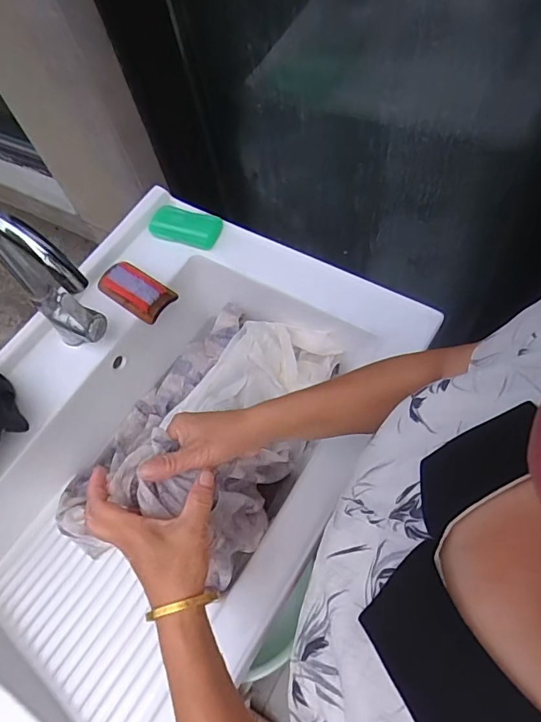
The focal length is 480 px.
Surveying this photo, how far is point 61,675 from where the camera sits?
53.7 cm

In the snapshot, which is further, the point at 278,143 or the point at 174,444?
the point at 278,143

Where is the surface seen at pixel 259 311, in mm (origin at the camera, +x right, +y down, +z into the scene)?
(-16, -76, 753)

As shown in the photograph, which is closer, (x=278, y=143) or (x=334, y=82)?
(x=278, y=143)

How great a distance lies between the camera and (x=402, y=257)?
81.6 centimetres

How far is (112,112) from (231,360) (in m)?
0.45

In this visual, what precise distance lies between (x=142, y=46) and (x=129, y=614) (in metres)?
0.77

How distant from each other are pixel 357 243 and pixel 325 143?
17.7 centimetres

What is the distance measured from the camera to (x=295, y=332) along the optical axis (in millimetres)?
721

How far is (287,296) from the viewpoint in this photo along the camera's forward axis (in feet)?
2.26

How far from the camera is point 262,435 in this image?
0.45 meters

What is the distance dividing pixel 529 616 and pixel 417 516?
0.327 feet

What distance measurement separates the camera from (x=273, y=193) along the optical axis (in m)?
0.87

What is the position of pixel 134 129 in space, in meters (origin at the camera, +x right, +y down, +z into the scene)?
(-0.229, -0.392, 0.850)

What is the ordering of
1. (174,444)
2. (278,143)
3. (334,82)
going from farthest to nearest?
(334,82), (278,143), (174,444)

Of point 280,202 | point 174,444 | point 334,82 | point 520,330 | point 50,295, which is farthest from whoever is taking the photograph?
point 334,82

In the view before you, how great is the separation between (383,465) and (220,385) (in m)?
0.40

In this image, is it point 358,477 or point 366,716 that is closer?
point 366,716

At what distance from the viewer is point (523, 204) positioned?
2.574ft

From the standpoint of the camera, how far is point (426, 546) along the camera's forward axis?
24.0cm

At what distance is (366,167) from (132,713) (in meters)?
0.75

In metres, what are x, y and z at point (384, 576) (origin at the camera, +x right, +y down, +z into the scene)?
(0.064, 0.121, 0.259)

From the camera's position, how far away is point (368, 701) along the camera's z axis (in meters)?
0.22
